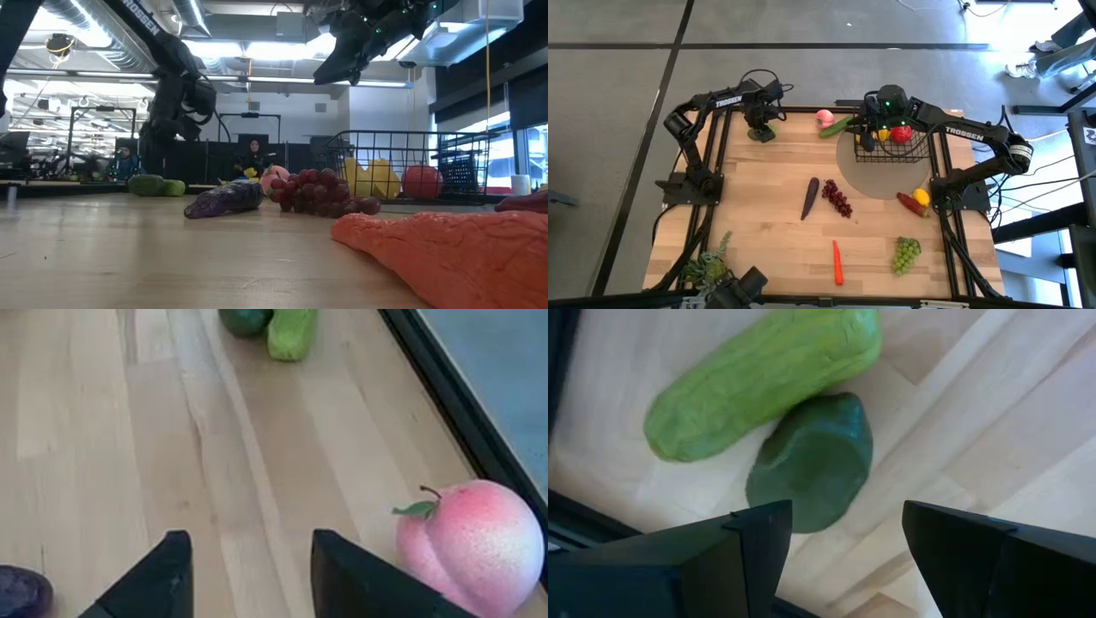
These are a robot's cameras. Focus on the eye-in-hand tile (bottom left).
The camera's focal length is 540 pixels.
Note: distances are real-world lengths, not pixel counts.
Query: How far do you reckon the point at <71, 451> is from the point at <349, 473>?
Result: 21.4 cm
Query: Find the distance between the point at <12, 395> and the point at <225, 580>.
Result: 25.2 cm
Query: need distance the point at <271, 495> to the point at <233, 333>
Result: 17.4 cm
Query: what is distance of the point at <349, 473> to the camera
Result: 41.0 cm
